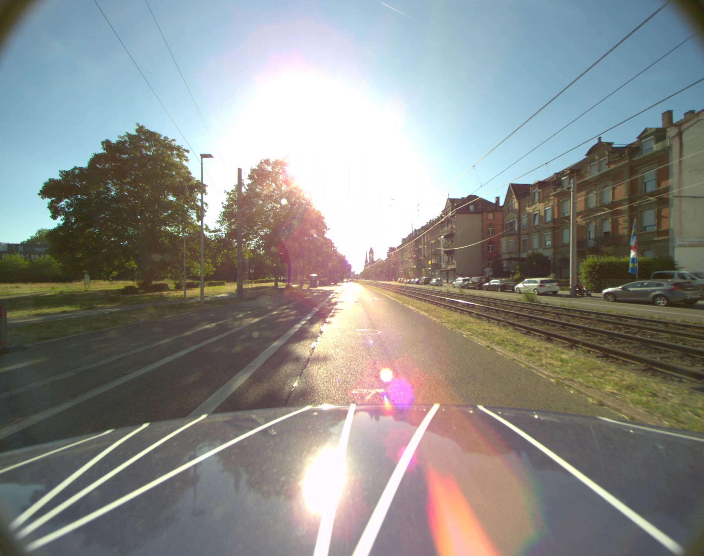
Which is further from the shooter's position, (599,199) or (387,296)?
(599,199)

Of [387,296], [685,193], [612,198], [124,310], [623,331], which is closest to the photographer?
[623,331]

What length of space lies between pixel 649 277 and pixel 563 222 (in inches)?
548

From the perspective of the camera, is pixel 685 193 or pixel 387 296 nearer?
pixel 387 296

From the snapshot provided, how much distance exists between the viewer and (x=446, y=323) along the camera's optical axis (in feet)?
28.7

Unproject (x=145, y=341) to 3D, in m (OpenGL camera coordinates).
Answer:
(-5.75, -1.68, -6.85)

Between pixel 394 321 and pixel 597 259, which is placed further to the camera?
pixel 597 259

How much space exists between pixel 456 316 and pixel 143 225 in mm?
26056

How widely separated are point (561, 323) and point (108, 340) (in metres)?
14.0

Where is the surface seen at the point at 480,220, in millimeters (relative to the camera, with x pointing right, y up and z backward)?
(26585, 12580, -51550)

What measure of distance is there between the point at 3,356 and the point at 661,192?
40176 mm

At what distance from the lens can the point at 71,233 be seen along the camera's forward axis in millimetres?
21980

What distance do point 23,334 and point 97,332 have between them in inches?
61.4

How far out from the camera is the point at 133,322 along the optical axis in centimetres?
908

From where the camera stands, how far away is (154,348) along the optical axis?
6.21m

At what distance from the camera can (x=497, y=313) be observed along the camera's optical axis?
10.6m

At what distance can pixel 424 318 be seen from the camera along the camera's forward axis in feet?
30.3

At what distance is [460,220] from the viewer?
51.6 metres

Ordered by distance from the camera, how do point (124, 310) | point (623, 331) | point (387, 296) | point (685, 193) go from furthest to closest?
point (685, 193), point (387, 296), point (124, 310), point (623, 331)

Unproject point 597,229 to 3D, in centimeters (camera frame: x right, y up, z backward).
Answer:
(2760, 575, -2800)

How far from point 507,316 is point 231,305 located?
1496 centimetres

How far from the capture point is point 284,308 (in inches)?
570

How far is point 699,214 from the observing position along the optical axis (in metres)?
21.7
